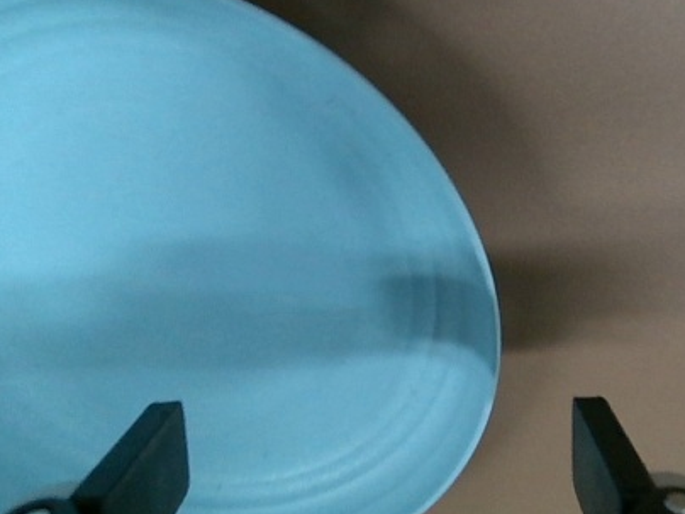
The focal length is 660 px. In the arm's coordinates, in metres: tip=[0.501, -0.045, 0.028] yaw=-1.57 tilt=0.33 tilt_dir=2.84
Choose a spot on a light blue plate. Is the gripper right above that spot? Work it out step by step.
Light blue plate: at (146, 199)
Going straight down, the gripper lands at: (398, 322)
Offset right in the picture ≈ -0.071 m
Offset up in the picture ≈ 0.038 m
Picture right, in the arm's axes = (cos(yaw), sin(yaw)) = (cos(-1.57), sin(-1.57)) = (0.001, -1.000)
Picture up, in the arm's axes = (-sin(yaw), cos(yaw)) = (1.000, 0.001)
Move = offset right × picture right + offset up × picture up = -0.071 × (0.001, -1.000) + 0.038 × (1.000, 0.001) = (0.038, 0.071) m
Goal = tip + move = (0.501, -0.045) + (0.038, 0.071) = (0.539, 0.026) m
Length of the move = √(0.038² + 0.071²) = 0.081 m
Lined up (within 0.02 m)? 0.081 ≥ 0.02, so no
